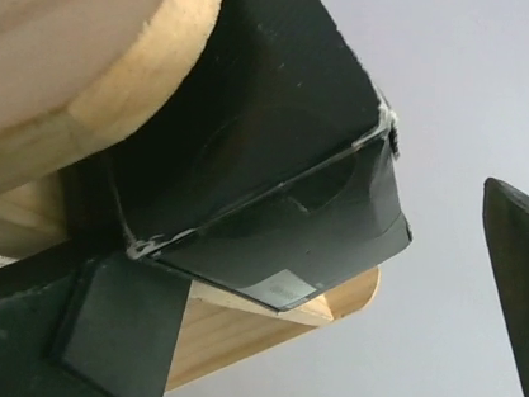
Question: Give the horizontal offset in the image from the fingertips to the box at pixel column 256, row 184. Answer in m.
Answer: Left by 0.015m

